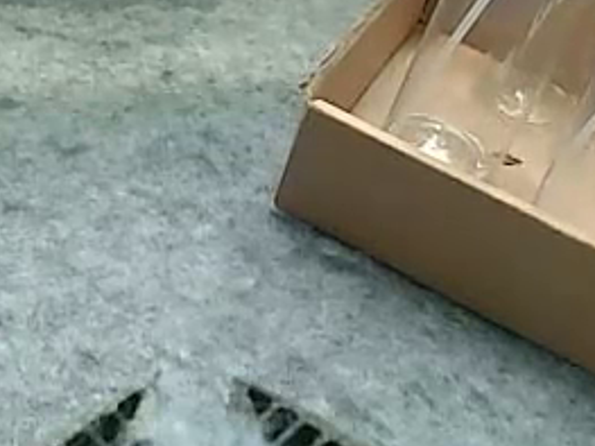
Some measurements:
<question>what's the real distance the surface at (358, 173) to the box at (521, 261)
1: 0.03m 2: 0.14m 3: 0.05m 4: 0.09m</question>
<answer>3</answer>
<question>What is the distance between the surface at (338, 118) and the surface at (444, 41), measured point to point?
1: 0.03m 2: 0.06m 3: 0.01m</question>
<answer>2</answer>
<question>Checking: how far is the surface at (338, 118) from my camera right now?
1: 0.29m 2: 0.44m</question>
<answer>1</answer>
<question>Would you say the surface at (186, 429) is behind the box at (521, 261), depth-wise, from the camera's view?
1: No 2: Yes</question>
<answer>1</answer>
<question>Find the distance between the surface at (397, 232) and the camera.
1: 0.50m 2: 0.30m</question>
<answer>2</answer>
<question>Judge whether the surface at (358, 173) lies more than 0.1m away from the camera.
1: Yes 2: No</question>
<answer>1</answer>
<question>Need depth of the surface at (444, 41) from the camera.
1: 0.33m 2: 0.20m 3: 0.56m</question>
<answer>1</answer>
